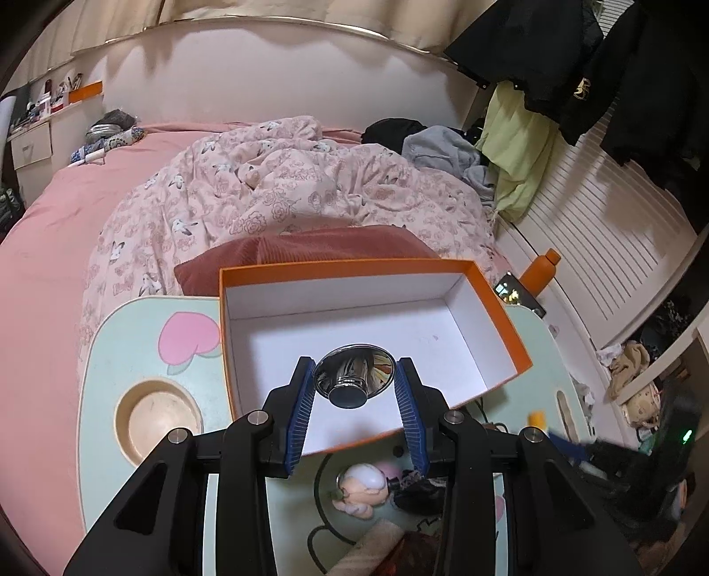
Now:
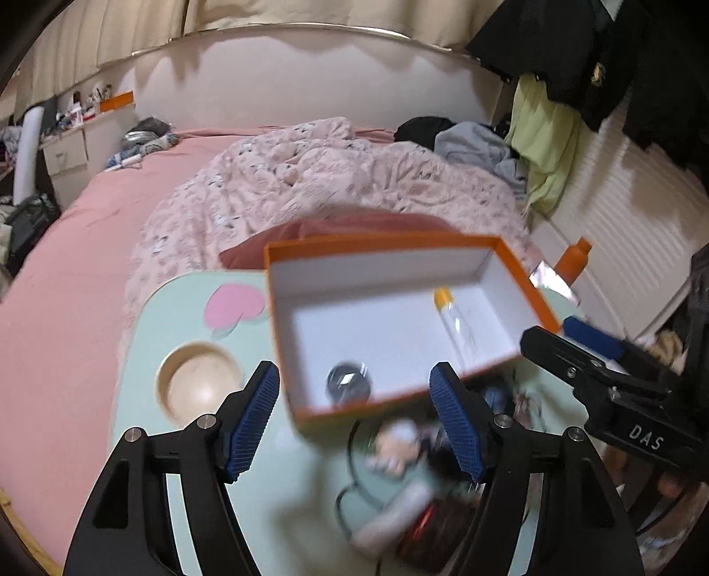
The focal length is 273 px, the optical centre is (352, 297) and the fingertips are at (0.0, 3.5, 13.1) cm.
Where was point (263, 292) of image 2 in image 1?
[217, 322]
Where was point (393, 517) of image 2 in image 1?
[365, 554]
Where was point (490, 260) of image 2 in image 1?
[461, 285]
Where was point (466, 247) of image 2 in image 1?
[437, 272]
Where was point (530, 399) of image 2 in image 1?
[498, 426]
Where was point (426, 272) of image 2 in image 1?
[392, 295]
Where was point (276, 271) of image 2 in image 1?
[231, 296]
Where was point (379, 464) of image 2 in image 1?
[347, 507]
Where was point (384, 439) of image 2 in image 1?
[351, 482]
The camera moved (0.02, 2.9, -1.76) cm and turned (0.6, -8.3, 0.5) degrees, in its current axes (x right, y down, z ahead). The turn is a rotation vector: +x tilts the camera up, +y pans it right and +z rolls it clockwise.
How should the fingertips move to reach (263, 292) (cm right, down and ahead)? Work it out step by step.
In image 1: (217, 322)
Lens distortion: too large to triangulate
Depth by eye: about 24.9 cm
Right of the camera: about -8.4 cm
Down from the camera: about -0.4 cm
Offset = (right, down, depth) - fingertips = (-8.4, -0.4, 24.9) - (0.0, 3.5, 13.1) = (-8.4, -3.9, 11.8) cm
Between the fingers? no
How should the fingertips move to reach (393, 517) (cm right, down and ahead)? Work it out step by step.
In image 1: (365, 554)
Lens distortion: too large to triangulate
Depth by eye: about 13.0 cm
Right of the camera: about 2.6 cm
Down from the camera: about 14.0 cm
Offset = (right, down, depth) - fingertips = (2.6, 14.0, 13.0) - (0.0, 3.5, 13.1) = (2.6, 10.5, -0.1) cm
Between the fingers? no
